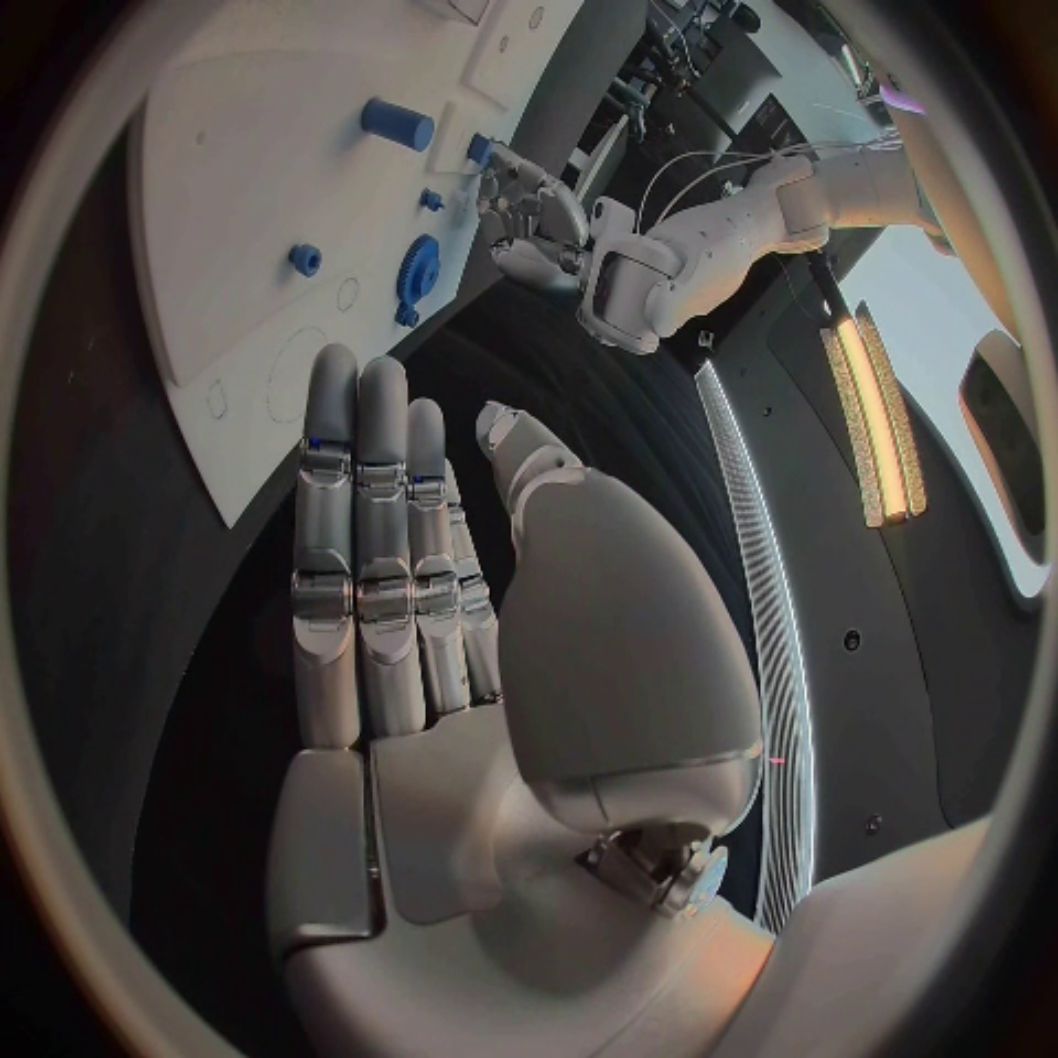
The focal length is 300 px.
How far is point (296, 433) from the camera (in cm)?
19.9
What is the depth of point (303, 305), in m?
0.137
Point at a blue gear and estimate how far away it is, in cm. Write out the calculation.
Pixel: (419, 270)
Edge pixels: (397, 318), (435, 238)
Span in the image = sqrt((435 - 397)**2 + (318 - 238)**2) = 89 px
Physical span ~ 7.5 cm
Depth = focal length * physical span / span in the image = 300 * 7.5 / 89 = 25.3 cm
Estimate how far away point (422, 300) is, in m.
0.305
